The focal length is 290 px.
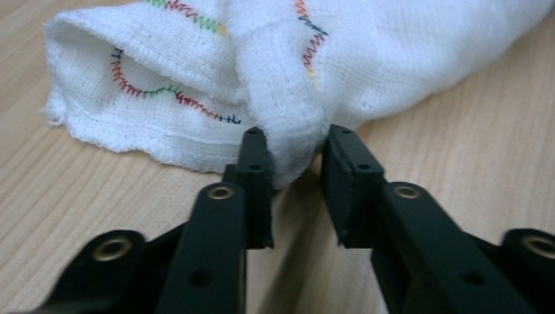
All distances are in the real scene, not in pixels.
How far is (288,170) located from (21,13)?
17.7cm

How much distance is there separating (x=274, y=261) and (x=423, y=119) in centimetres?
8.7

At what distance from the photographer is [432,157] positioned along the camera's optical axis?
0.115m

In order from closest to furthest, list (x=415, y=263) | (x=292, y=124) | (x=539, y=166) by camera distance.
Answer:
1. (x=415, y=263)
2. (x=292, y=124)
3. (x=539, y=166)

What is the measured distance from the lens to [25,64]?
139mm

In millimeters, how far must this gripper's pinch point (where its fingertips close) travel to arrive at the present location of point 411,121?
53

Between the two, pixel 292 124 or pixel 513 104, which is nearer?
pixel 292 124

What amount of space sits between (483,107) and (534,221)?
51 millimetres

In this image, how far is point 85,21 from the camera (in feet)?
0.318

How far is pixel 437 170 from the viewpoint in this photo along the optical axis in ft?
0.369

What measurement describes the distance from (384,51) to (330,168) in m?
0.048

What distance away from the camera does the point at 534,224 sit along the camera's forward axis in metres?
0.103

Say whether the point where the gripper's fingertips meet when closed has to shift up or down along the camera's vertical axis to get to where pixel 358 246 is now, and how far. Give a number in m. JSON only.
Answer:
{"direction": "down", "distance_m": 0.024}

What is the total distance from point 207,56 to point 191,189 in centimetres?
4.9

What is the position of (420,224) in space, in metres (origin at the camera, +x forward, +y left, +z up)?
(0.062, -0.031, -0.015)

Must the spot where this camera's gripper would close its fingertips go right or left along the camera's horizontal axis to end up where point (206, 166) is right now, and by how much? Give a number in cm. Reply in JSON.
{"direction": "left", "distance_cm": 3.5}

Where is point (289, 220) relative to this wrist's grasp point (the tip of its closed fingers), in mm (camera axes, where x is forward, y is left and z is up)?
(-7, 5, -21)

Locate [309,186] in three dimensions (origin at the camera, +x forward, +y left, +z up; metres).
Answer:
(0.106, -0.012, -0.011)

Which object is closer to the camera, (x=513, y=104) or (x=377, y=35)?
(x=377, y=35)

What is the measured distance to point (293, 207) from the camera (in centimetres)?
10.6

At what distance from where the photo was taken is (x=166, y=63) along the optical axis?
0.329 feet

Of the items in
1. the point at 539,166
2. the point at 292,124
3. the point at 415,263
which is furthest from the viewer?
the point at 539,166

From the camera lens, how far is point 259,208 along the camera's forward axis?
0.252 ft

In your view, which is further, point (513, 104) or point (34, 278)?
point (513, 104)

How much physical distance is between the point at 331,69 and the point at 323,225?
55 millimetres

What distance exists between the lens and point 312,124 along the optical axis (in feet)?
0.291

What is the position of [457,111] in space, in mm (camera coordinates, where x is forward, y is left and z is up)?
(125, -80, 20)
